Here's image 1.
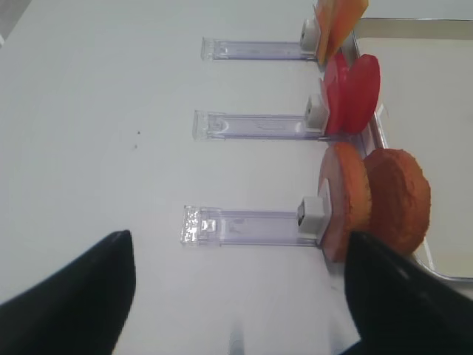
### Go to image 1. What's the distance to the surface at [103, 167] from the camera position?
38.5 cm

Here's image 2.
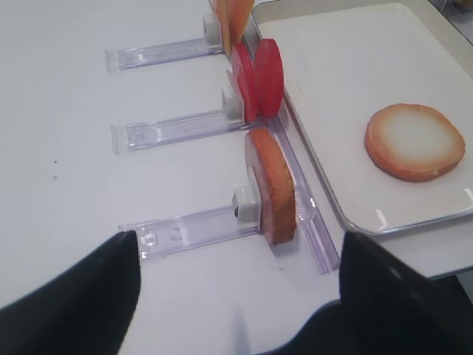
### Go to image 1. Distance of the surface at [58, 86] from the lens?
45.5 cm

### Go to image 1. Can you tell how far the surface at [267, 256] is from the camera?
32.8 cm

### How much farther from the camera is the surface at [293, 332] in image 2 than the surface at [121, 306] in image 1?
17.1 cm

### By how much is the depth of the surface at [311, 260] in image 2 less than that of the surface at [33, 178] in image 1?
5.2 cm

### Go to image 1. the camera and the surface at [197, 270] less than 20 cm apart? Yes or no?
no

